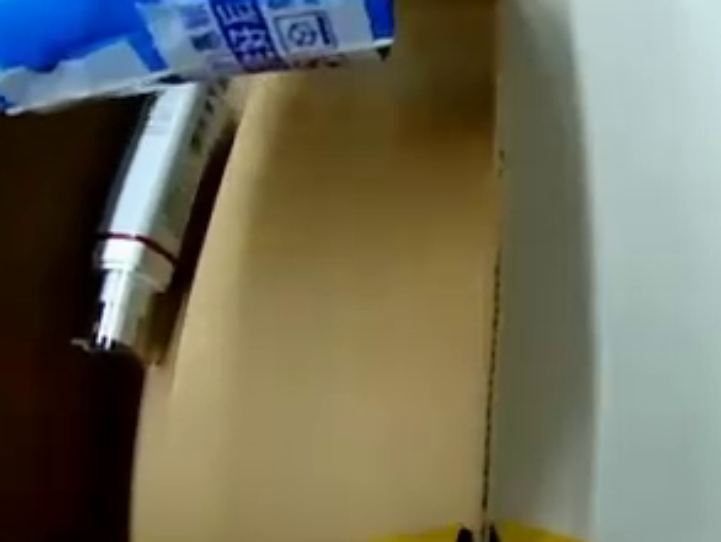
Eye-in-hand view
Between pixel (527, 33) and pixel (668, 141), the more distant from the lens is pixel (527, 33).
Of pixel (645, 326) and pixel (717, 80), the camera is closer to pixel (645, 326).
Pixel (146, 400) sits 18 cm from the camera.
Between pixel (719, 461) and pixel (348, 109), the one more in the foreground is pixel (719, 461).
